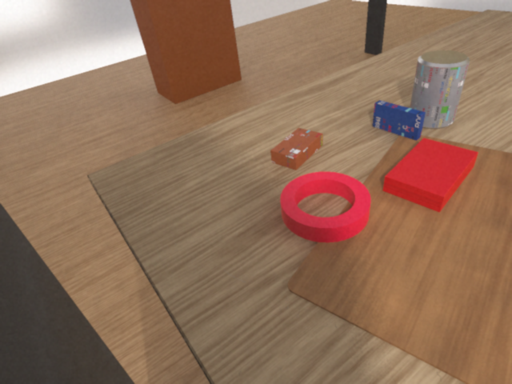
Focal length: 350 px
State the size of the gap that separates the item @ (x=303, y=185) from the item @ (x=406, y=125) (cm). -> 17.2 centimeters
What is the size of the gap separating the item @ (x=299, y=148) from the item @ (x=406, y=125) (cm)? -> 10.3 centimeters
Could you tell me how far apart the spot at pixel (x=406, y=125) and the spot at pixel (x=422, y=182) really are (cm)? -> 16.0 centimeters
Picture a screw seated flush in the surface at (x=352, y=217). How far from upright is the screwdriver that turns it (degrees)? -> 1 degree
